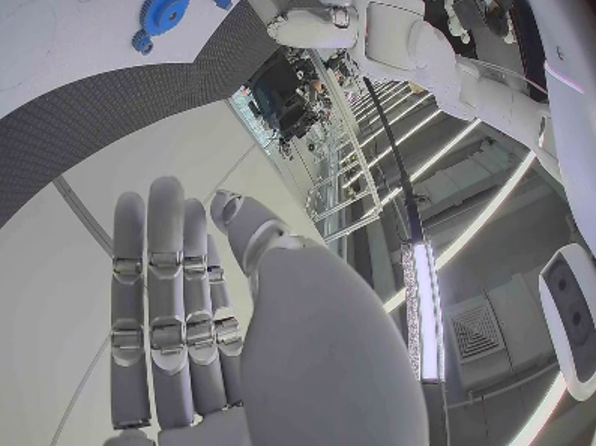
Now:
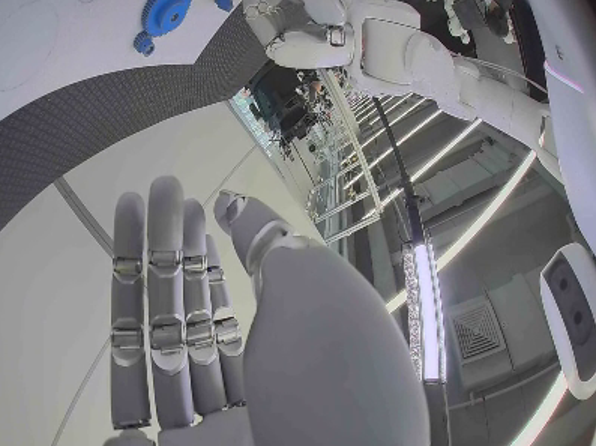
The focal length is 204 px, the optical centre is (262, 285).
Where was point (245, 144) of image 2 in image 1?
[244, 143]
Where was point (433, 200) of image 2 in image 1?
[432, 199]
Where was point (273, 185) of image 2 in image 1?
[273, 184]
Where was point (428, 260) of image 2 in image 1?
[427, 259]
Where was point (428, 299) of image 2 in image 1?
[427, 298]
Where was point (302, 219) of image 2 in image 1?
[301, 218]
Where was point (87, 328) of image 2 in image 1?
[86, 327]
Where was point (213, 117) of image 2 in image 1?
[212, 116]
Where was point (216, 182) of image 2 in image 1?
[215, 181]
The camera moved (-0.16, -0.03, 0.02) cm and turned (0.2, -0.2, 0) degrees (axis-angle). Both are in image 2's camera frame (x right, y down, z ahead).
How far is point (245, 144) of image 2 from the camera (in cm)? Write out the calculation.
In image 1: (244, 143)
Lens distortion: too large to triangulate
Estimated depth: about 130.9 cm
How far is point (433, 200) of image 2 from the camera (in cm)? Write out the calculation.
In image 1: (432, 199)
Lens distortion: too large to triangulate
Estimated depth: about 279.2 cm
